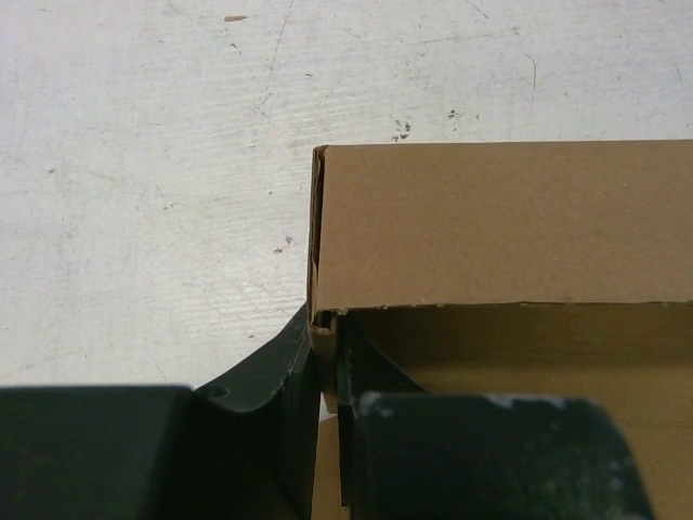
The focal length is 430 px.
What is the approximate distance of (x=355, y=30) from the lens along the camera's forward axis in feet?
0.722

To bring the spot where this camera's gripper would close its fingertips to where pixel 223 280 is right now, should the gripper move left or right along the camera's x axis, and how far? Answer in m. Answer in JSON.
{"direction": "left", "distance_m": 0.050}

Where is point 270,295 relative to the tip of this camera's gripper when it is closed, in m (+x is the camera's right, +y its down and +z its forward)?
(-0.028, -0.003, 0.042)

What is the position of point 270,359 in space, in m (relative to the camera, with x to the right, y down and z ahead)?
(-0.016, 0.021, 0.094)

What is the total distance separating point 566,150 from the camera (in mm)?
108

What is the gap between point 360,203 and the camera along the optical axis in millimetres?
111

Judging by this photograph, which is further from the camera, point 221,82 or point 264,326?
point 221,82

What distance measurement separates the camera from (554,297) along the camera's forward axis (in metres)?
0.094

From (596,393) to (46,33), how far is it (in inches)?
12.99

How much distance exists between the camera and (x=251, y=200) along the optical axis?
0.202 m

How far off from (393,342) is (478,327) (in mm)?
37

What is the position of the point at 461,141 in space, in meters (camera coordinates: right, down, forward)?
(0.056, -0.059, 0.202)

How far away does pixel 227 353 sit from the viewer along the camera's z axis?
0.187 m

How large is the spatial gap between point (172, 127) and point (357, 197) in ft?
0.478

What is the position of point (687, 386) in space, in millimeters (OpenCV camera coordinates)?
(140, 49, 171)

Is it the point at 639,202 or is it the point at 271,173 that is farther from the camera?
the point at 271,173

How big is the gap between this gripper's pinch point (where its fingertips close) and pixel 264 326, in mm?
51

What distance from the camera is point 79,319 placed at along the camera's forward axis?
19.5 centimetres

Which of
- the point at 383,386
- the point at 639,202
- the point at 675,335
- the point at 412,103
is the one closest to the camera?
the point at 383,386

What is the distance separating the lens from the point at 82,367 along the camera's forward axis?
19.0cm

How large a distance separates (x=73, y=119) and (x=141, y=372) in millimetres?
137

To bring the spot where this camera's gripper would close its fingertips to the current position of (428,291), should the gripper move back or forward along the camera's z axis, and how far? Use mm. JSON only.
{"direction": "back", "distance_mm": 52}

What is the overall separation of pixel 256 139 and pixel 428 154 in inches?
4.77

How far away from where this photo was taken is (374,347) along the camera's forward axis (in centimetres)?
10.1

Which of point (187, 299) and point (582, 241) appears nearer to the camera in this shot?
point (582, 241)

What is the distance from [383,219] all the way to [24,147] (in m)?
0.212

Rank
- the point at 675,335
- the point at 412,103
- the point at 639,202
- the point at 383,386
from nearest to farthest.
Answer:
the point at 383,386, the point at 639,202, the point at 675,335, the point at 412,103
